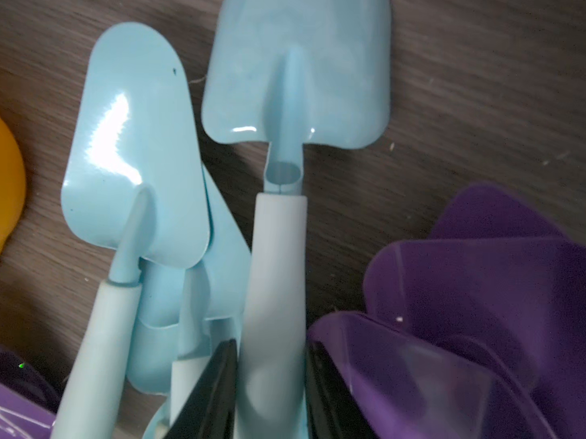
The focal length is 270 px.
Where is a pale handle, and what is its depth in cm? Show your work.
Pixel: (87, 411)
Edges: (76, 356), (125, 369)
Apparent span = √((125 − 76)² + (369 − 356)²) = 51 px
Physical span ≈ 2.0 cm
Depth = focal length × physical span / apparent span = 270 × 2.0 / 51 = 10.6 cm
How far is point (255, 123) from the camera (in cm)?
8.7
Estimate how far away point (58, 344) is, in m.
0.147
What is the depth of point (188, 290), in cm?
10.6
